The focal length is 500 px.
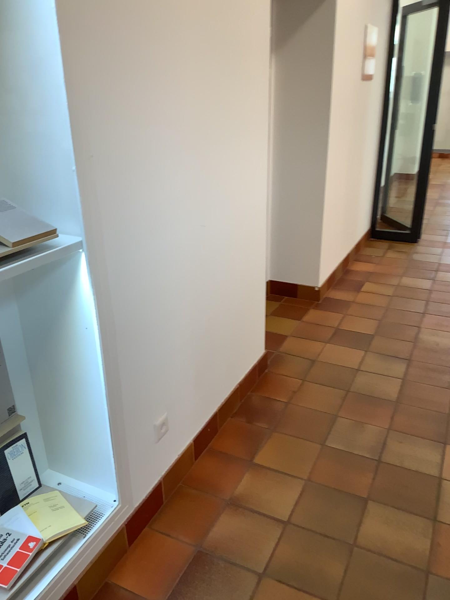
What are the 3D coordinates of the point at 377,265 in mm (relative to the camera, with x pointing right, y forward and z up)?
(1442, 4691, 269)

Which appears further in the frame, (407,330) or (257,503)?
(407,330)

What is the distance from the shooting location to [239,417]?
2.52 meters

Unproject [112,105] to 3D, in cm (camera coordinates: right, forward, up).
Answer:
(-32, 141, 53)

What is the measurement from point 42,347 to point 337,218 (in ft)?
9.81

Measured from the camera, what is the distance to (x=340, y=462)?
2.21 m

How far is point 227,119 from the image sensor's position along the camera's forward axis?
2.07 meters

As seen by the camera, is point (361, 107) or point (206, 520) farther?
point (361, 107)

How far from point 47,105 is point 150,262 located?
1.89 feet

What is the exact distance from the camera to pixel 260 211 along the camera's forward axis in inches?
93.7

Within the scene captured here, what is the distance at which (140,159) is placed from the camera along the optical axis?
1.56 meters

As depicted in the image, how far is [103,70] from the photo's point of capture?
4.42 ft

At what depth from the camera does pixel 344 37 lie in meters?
3.72

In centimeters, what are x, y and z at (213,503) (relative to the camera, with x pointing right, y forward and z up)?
(-4, 199, -84)

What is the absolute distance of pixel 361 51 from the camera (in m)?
3.82

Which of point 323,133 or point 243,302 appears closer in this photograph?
point 243,302

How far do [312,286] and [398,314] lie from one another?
2.29 feet

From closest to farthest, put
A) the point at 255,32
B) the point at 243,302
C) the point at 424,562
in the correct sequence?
the point at 424,562 < the point at 255,32 < the point at 243,302

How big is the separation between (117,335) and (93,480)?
62 centimetres

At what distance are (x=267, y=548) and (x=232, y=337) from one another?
0.97 m

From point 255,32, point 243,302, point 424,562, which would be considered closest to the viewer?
point 424,562

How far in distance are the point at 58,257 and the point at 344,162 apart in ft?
10.3

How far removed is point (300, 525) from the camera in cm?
189
